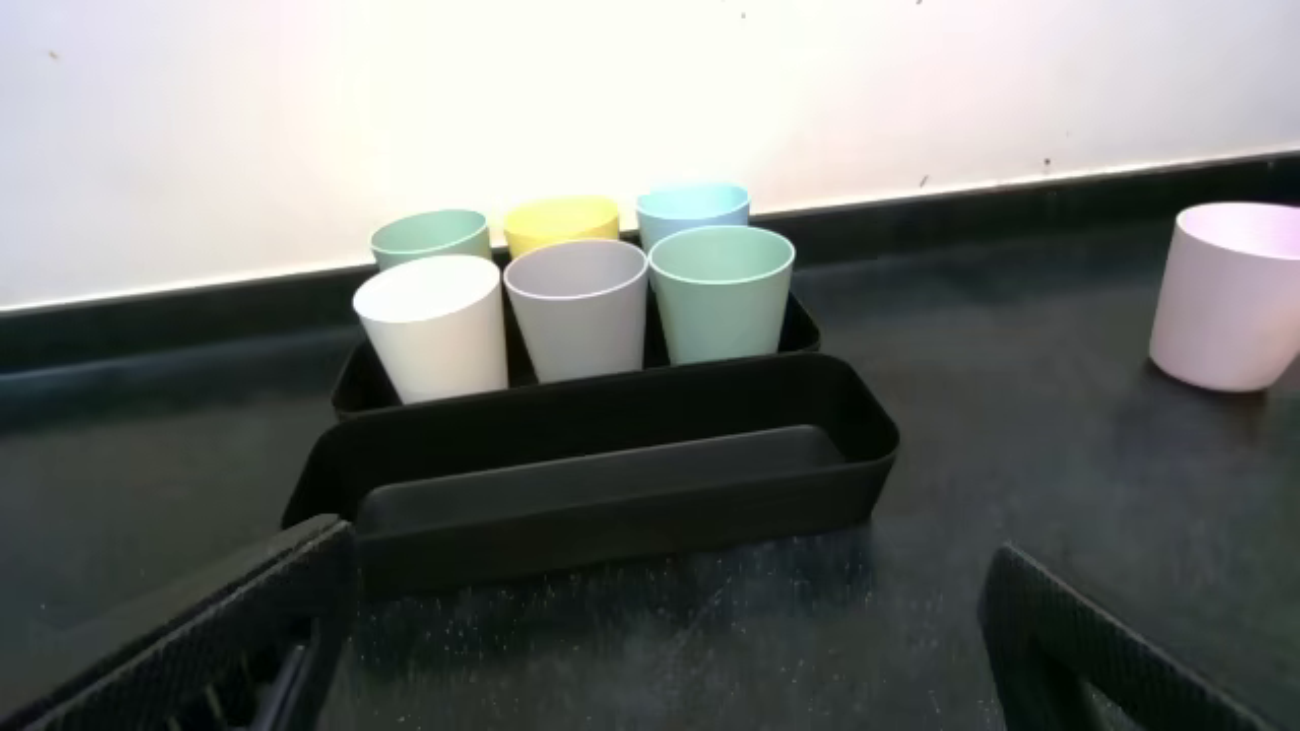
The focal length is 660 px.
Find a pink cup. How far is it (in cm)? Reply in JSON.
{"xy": [1229, 295], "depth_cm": 32.0}
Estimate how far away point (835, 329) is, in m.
0.435
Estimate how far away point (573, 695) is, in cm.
23.6
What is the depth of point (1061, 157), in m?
0.516
